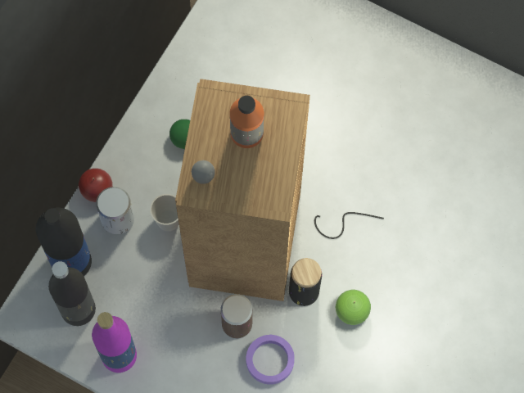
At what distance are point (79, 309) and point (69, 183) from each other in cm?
79.2

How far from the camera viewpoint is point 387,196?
10.089 ft

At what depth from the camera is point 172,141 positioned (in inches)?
121.02

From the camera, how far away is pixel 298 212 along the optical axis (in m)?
3.061

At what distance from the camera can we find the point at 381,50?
3.196 metres

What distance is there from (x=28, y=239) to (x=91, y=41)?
58.3 centimetres

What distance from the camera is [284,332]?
2.969 m

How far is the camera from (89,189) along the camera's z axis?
9.871ft

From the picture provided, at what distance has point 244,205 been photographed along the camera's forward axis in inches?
98.31

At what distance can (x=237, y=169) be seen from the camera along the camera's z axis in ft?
8.270

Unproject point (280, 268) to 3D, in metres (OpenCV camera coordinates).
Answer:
(0.037, 0.143, 2.764)

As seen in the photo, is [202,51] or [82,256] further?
[202,51]

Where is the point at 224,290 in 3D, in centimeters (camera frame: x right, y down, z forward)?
(-8.0, 20.2, 298.2)

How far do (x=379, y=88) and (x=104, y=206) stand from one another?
0.696 m

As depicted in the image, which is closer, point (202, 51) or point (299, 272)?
point (299, 272)

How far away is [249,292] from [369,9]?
0.749 meters
